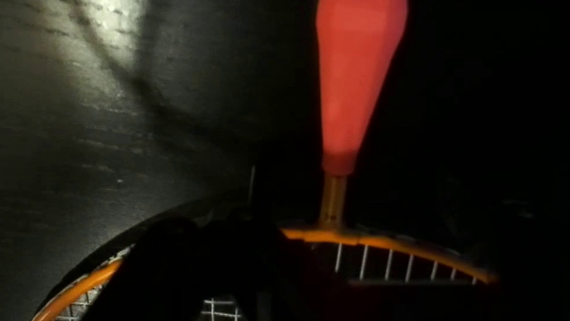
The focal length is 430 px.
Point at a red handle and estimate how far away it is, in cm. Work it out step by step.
Location: (360, 21)
Edges: (318, 39), (394, 49)
Span in the image = sqrt((394 - 318)^2 + (49 - 39)^2) = 77 px
Actual span: about 2.5 cm
Distance from the camera = focal length * actual span / span in the image = 430 * 2.5 / 77 = 14.0 cm
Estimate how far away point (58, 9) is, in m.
0.15
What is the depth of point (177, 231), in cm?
11.1
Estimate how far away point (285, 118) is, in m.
0.16
